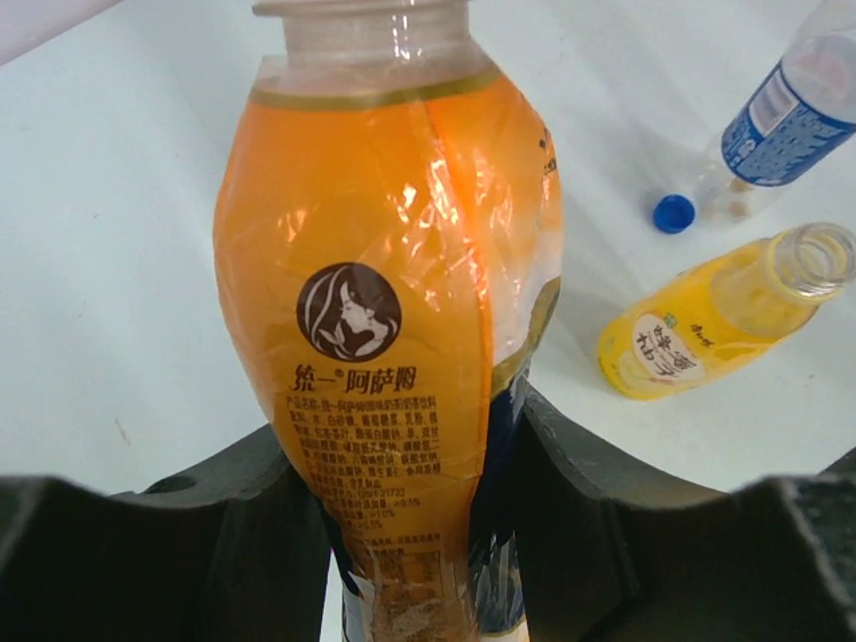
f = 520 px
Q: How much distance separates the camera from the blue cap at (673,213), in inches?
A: I'd estimate 16.7in.
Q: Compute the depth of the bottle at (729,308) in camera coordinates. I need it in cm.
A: Roughly 23.6cm from the viewpoint.
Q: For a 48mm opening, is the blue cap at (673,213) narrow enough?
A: Yes.
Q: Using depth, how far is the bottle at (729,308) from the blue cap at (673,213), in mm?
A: Somewhere around 216mm.
